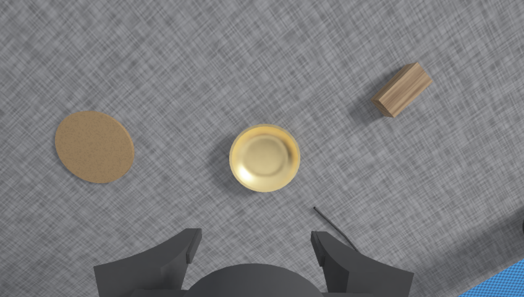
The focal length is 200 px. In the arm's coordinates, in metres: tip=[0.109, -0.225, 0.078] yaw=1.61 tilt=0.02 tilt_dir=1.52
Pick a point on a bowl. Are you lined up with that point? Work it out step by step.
Bowl: pixel (264, 158)
Spot straight below the gripper: (256, 167)
Offset right in the image ≈ 0.010 m
Offset up in the image ≈ 0.012 m
Image right, in the arm's axes = (cos(yaw), sin(yaw)) = (cos(1.61), sin(1.61)) = (-0.039, 0.999)
Image up, in the arm's axes = (-sin(yaw), cos(yaw)) = (-0.999, -0.039)
Move = offset right * image right + offset up * image up = 0.010 * (-0.039, 0.999) + 0.012 * (-0.999, -0.039) = (-0.012, 0.010) m
Target = tip + move = (0.109, -0.225) + (-0.012, 0.010) = (0.097, -0.215) m
Distance to move = sqrt((-0.012)^2 + 0.010^2) = 0.016 m
Lined up (within 0.02 m)? 0.016 < 0.02, so yes
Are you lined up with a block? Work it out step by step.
Block: pixel (401, 90)
Spot straight below the gripper: (256, 167)
Offset right in the image ≈ 0.152 m
Offset up in the image ≈ 0.094 m
Image right, in the arm's axes = (cos(yaw), sin(yaw)) = (cos(1.61), sin(1.61)) = (-0.039, 0.999)
Image up, in the arm's axes = (-sin(yaw), cos(yaw)) = (-0.999, -0.039)
Move = offset right * image right + offset up * image up = 0.152 * (-0.039, 0.999) + 0.094 * (-0.999, -0.039) = (-0.100, 0.148) m
Target = tip + move = (0.109, -0.225) + (-0.100, 0.148) = (0.009, -0.077) m
Distance to move = sqrt((-0.100)^2 + 0.148^2) = 0.179 m
Lined up (within 0.02 m)? 0.179 >= 0.02, so no
